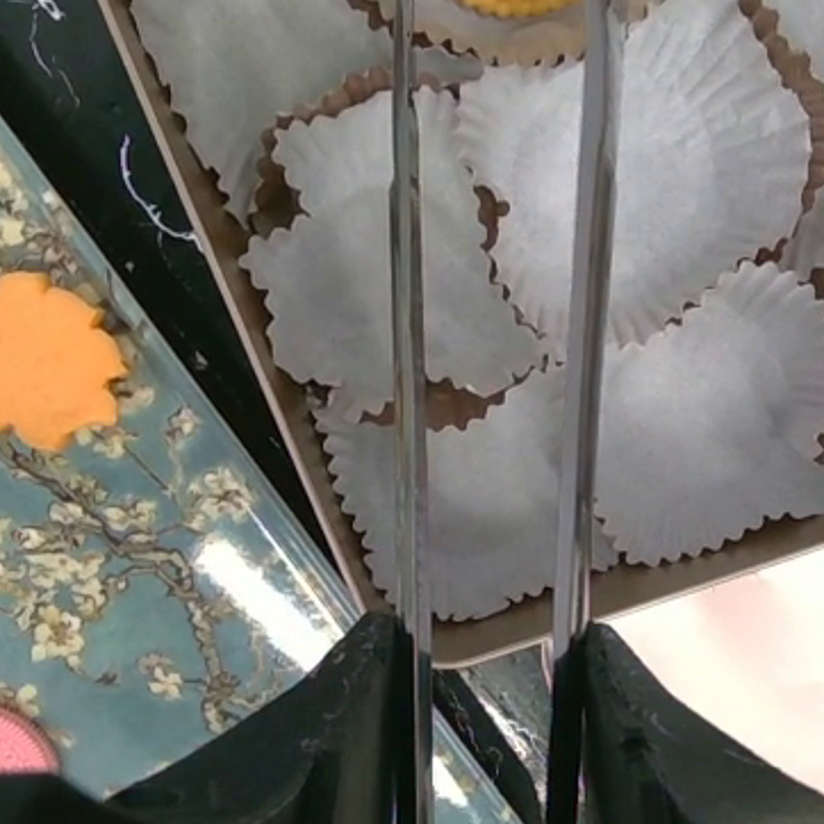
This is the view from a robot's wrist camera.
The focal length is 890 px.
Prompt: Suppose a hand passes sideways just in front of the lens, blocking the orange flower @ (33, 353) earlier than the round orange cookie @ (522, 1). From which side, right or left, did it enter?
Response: left

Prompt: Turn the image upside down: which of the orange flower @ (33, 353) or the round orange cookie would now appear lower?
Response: the round orange cookie

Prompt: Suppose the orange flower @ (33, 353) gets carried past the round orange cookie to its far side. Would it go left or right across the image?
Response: right

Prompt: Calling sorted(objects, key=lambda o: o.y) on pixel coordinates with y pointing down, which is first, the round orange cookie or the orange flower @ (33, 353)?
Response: the round orange cookie

